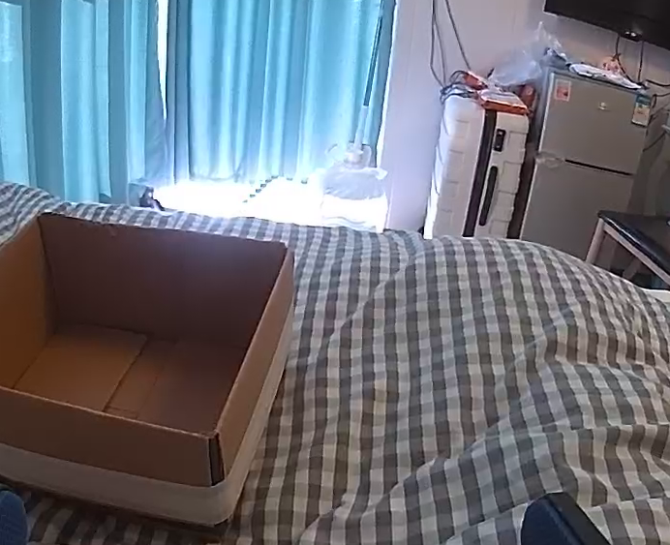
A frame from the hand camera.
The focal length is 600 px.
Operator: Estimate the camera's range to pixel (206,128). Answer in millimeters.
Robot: 2442 millimeters
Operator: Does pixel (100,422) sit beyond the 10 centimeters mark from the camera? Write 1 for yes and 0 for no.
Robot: 1
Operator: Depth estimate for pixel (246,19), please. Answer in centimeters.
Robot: 225.4 centimeters
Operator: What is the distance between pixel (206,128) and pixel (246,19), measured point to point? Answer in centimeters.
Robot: 49.3 centimeters
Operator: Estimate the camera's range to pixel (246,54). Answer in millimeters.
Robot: 2314 millimeters
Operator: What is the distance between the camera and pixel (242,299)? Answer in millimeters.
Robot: 448 millimeters
